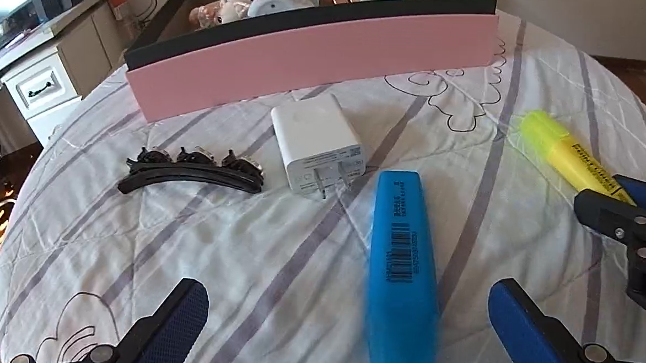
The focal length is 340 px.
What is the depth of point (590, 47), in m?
1.676
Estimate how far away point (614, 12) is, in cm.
148.4
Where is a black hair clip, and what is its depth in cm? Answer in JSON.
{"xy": [191, 171], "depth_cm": 17.1}
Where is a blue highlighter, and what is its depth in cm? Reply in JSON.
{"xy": [400, 290], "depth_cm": 11.6}
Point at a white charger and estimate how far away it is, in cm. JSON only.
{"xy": [318, 144], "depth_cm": 16.4}
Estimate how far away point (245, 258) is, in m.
0.142
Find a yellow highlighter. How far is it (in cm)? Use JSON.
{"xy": [569, 152], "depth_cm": 15.7}
